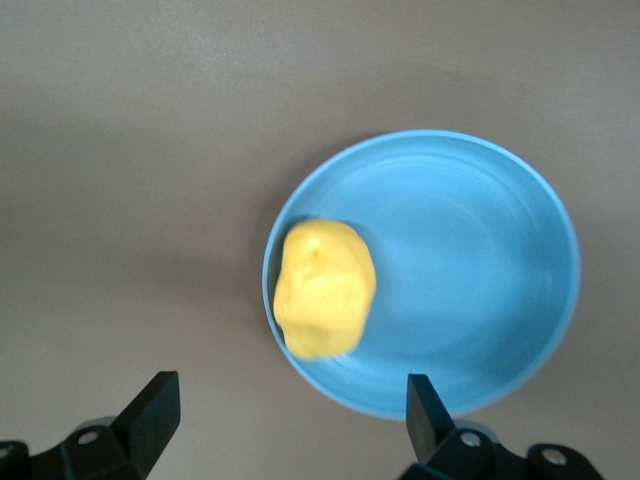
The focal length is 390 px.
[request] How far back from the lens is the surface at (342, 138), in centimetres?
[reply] 25.0 cm
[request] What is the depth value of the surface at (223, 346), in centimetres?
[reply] 29.7 cm
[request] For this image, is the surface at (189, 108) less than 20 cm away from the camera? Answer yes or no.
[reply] no
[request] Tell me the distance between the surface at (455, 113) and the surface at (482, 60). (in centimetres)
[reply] 3.3 cm
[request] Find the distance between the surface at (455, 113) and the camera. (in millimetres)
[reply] 241 mm
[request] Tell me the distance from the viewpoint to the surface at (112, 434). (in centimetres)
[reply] 10.9 cm
